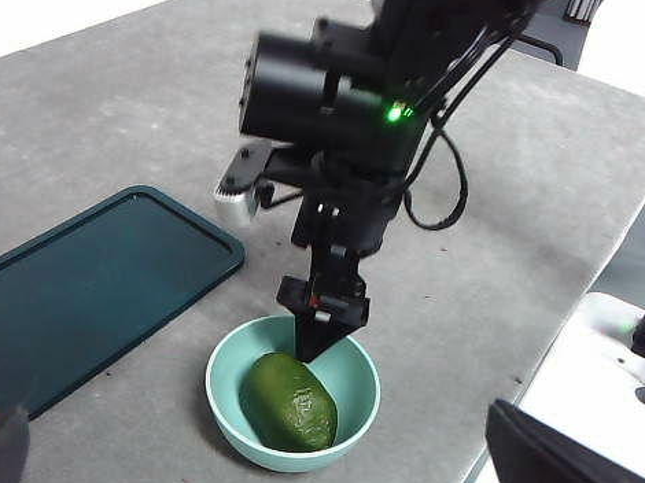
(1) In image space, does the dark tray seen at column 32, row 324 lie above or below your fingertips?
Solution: Above.
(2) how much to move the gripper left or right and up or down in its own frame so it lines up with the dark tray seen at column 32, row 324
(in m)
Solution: 0.193m left / 0.155m down.
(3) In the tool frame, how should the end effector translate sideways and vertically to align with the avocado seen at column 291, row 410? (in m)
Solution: 0.021m right / 0.176m down.
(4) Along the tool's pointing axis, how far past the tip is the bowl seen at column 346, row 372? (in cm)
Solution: 30.9cm.
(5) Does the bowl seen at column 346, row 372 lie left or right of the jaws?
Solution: Right.
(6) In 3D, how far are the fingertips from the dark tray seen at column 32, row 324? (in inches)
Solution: 17.6in.
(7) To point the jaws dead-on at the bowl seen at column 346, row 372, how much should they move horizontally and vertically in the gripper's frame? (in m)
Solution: 0.064m right / 0.166m down.
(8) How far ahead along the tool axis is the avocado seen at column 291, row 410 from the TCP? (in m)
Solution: 0.272m.
